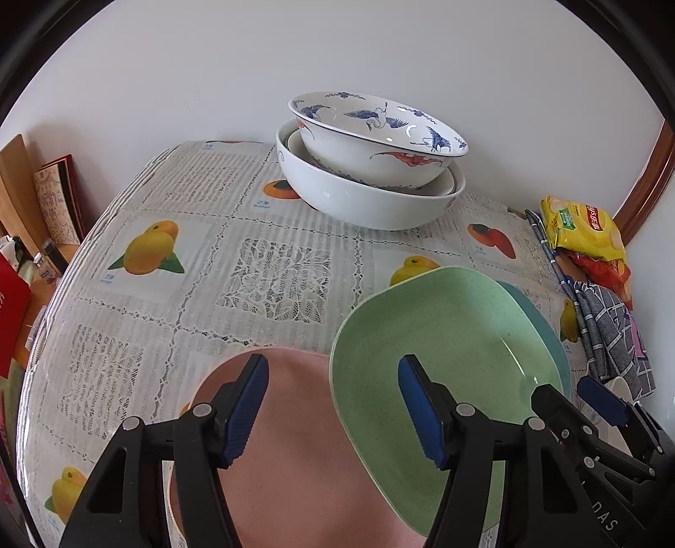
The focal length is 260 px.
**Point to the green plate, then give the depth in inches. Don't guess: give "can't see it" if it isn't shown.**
(456, 350), 6in

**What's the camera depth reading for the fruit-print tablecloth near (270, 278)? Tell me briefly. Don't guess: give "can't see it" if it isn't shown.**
Roughly 8in from the viewpoint.

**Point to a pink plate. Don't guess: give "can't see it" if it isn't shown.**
(304, 464)

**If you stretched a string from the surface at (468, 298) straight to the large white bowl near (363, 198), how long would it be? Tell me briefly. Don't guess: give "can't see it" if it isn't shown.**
Estimated: 4in.

